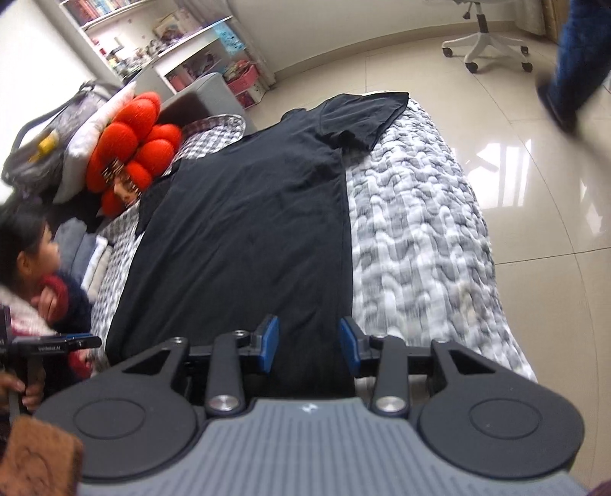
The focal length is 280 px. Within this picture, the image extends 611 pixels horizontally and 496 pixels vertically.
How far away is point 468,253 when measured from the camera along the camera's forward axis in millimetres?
233

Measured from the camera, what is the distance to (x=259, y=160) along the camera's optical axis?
43.8 cm

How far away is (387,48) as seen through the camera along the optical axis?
1.609m

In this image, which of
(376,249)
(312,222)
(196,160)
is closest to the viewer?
(376,249)

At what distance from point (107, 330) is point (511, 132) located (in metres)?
1.261

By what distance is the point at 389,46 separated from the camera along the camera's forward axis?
5.301ft

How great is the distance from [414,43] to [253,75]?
121.1 cm

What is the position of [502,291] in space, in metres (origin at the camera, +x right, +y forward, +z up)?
(0.434, 0.521, -0.085)

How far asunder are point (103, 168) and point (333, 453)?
0.880 m

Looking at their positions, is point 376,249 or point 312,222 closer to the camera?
point 376,249

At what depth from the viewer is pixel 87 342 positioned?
340mm

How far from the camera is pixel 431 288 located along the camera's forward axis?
21.4 centimetres

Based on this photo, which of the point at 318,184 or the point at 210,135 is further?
the point at 210,135

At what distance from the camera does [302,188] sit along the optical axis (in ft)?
1.141

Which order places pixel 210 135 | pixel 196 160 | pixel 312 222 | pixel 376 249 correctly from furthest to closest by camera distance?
pixel 210 135, pixel 196 160, pixel 312 222, pixel 376 249

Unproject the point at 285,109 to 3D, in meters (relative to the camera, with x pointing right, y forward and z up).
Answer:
(-0.135, 1.603, 0.892)

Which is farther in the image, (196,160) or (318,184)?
(196,160)

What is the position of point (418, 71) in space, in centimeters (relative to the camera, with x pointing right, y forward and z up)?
(61.4, 124.5, 100.3)

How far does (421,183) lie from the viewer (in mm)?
284

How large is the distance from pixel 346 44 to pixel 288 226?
2.075m

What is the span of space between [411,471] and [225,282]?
0.998ft

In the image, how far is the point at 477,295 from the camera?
0.214m

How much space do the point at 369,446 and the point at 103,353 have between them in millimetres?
523
